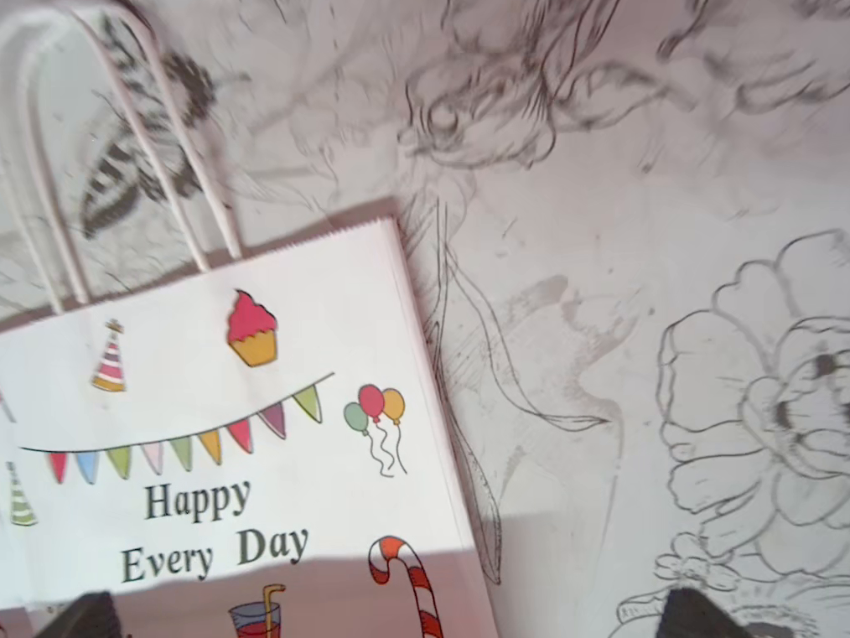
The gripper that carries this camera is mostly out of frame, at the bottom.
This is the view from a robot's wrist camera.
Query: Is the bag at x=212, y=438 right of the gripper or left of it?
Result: Left.
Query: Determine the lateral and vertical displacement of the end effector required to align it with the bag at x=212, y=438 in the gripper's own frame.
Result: Left 7.2 cm; down 6.1 cm.
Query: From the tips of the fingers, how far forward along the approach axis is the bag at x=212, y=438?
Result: About 12.1 cm.
